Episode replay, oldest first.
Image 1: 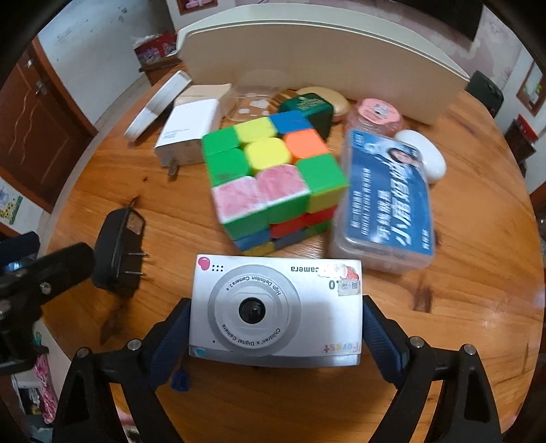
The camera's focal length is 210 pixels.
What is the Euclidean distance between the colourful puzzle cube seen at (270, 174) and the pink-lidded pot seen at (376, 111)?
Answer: Close to 0.140 m.
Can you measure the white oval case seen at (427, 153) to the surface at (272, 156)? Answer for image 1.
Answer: I get 0.130 m.
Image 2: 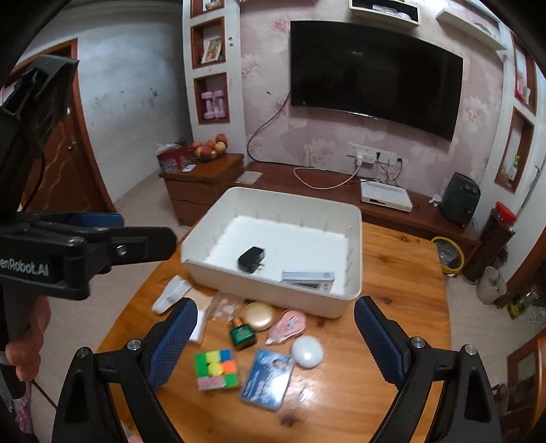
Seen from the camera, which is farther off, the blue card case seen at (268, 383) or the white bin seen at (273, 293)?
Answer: Farther: the white bin
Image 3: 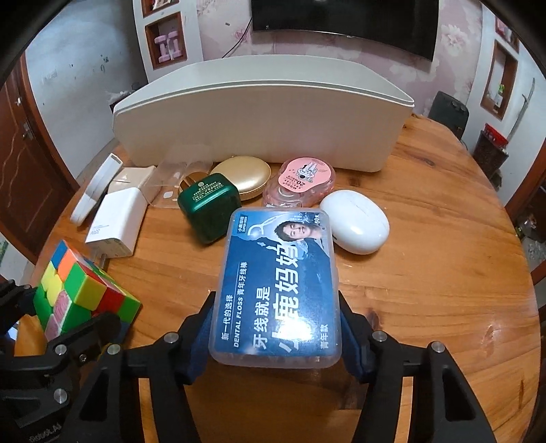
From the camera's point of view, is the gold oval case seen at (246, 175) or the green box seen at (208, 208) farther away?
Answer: Farther: the gold oval case
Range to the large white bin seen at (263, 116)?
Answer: Looks like 0.146 m.
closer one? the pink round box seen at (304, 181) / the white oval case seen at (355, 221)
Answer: Pretty sure it's the white oval case.
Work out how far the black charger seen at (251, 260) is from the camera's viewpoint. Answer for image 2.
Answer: 0.406 m from the camera.
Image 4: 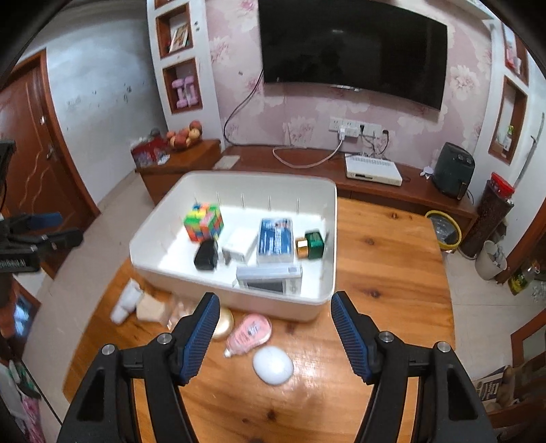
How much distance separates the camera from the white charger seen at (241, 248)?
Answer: Close to 0.338 m.
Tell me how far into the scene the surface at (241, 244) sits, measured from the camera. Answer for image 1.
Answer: Maybe 0.099 m.
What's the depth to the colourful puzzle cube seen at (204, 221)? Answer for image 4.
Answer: Close to 0.347 m.
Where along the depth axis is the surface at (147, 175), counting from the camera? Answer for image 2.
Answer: Roughly 2.097 m from the viewpoint.
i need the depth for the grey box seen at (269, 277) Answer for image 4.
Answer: Roughly 0.268 m.
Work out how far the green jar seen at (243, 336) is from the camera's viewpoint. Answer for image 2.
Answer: Roughly 0.284 m.
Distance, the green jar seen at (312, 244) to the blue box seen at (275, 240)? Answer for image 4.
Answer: The distance is about 0.059 m.
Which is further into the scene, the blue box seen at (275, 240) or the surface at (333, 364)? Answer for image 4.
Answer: Farther: the blue box seen at (275, 240)
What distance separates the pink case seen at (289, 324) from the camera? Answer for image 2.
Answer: It's roughly 0.318 m from the lens.
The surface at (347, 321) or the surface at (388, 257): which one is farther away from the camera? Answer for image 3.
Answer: My answer is the surface at (388, 257).
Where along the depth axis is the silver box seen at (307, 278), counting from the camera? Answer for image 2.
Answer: The camera is 0.336 m from the silver box seen at (307, 278).
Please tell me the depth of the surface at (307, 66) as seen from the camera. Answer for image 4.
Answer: Maybe 0.834 m.
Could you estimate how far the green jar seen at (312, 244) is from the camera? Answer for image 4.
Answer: Maybe 0.323 m.
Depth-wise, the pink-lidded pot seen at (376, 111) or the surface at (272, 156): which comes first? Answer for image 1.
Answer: That's the surface at (272, 156).
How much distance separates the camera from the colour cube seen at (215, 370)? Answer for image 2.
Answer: I'd estimate 0.231 m.
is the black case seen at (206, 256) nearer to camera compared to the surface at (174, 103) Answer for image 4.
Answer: Yes.
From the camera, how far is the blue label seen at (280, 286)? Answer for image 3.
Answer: Somewhere near 0.083 m.
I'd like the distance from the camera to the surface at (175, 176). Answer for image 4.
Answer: Around 1.077 m.
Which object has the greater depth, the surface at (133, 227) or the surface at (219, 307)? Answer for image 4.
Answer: I'd go with the surface at (133, 227).
